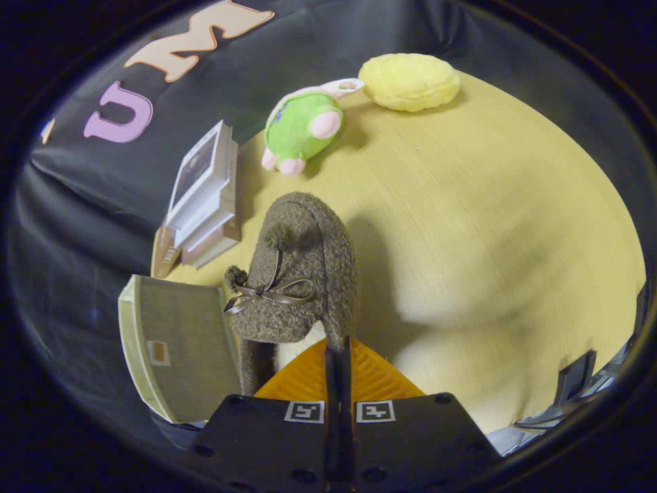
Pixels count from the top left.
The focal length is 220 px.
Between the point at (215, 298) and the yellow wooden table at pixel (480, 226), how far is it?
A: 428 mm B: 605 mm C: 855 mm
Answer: A
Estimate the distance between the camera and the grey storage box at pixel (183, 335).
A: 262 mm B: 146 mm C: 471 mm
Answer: A
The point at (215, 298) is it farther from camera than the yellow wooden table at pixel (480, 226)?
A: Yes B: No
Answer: A
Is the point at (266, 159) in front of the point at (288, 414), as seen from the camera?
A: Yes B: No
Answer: B
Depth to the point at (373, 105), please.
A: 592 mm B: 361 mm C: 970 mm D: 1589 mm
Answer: B
